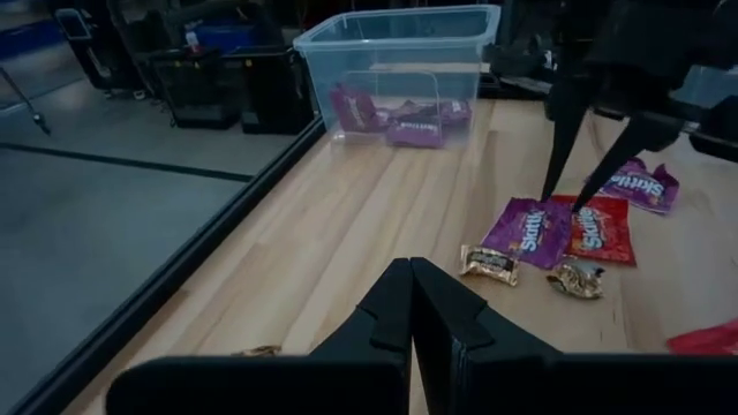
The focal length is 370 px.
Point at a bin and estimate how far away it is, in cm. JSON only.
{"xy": [393, 58], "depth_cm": 44.6}
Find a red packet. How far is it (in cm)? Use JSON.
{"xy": [601, 231], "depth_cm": 35.4}
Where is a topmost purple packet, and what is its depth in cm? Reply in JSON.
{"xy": [649, 189], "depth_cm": 39.6}
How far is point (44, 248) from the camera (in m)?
1.840
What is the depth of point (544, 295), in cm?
31.0
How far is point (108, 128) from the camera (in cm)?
298.7
